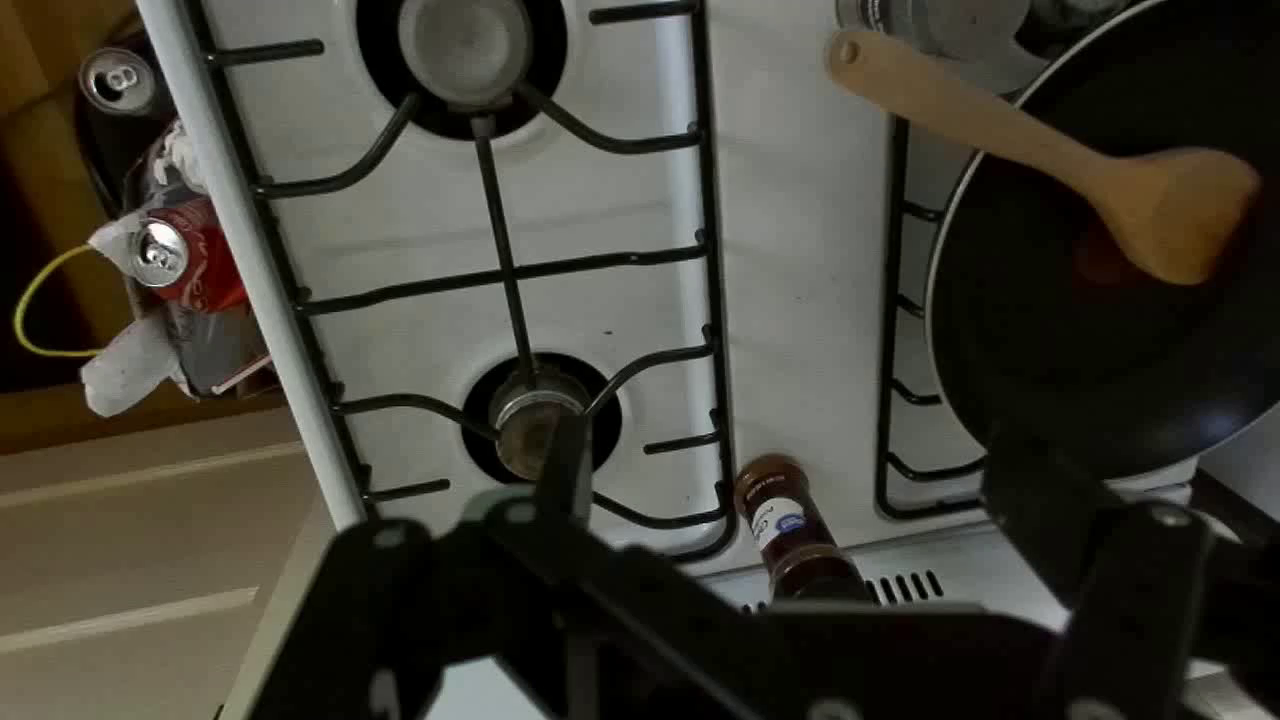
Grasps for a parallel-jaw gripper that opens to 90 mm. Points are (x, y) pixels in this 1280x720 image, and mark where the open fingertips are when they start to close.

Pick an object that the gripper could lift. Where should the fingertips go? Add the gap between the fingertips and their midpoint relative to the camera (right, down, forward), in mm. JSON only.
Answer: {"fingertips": [[479, 251], [531, 243]], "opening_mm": 28, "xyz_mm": [-75, -62, 393]}

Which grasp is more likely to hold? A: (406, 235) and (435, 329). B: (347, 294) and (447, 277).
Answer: A

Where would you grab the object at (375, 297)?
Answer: [[390, 260], [399, 310]]

